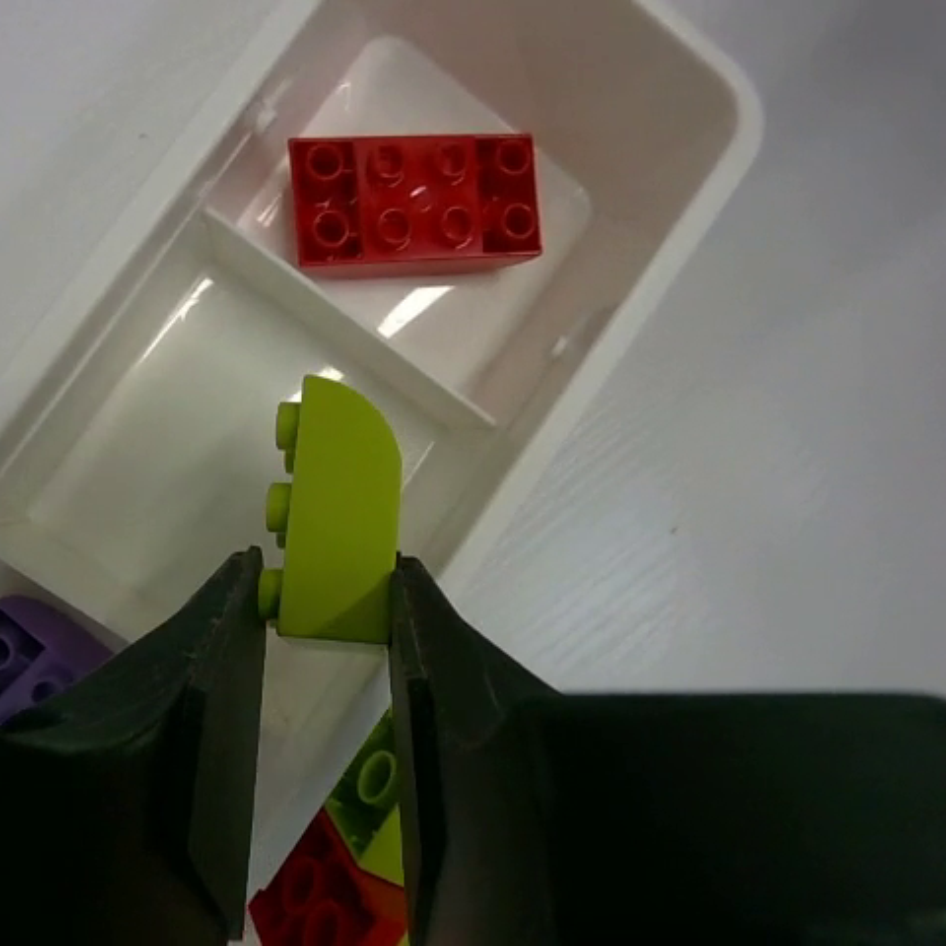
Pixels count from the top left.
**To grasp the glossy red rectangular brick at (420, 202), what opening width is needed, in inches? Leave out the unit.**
1.3

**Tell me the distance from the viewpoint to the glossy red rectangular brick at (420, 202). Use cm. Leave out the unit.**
19.3

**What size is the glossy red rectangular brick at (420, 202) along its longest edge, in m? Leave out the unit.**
0.063

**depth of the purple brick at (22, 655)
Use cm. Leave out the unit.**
18.0

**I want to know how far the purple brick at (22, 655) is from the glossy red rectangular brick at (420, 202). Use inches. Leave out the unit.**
5.7

